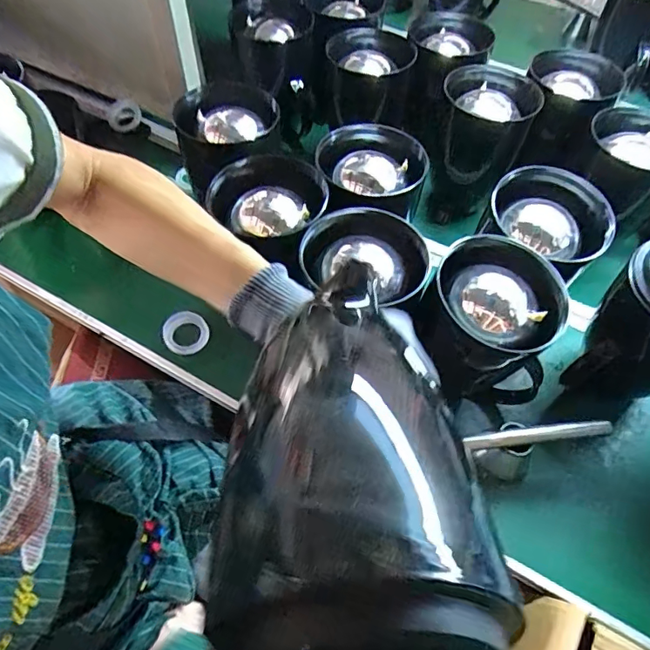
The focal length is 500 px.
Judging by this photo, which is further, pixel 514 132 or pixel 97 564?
pixel 514 132

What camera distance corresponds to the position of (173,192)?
1.301 ft

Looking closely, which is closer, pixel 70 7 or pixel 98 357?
pixel 98 357

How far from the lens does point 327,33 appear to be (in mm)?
755

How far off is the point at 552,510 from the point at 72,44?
0.99 metres

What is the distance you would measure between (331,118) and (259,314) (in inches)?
21.71

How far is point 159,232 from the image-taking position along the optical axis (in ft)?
1.28

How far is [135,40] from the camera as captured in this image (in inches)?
28.46

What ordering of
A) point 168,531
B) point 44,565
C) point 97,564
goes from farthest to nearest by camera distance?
1. point 168,531
2. point 97,564
3. point 44,565

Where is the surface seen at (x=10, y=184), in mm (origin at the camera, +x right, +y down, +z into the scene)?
(-193, -86, 305)

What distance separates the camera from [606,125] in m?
0.67

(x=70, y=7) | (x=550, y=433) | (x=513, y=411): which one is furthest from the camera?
(x=70, y=7)

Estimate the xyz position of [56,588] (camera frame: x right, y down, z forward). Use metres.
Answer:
(-0.178, 0.175, 0.331)

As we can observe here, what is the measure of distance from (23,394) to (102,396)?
237 mm

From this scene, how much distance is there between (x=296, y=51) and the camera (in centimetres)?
76.5

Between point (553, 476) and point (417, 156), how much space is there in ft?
1.33

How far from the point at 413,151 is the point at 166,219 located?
33.4 centimetres

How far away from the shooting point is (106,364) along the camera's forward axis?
0.68 meters

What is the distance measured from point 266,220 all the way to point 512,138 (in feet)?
1.14

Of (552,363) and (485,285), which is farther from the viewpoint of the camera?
(552,363)

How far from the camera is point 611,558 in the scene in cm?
54.7

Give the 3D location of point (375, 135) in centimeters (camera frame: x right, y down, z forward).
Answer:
(6.3, -23.2, 61.2)

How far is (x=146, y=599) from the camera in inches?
16.93
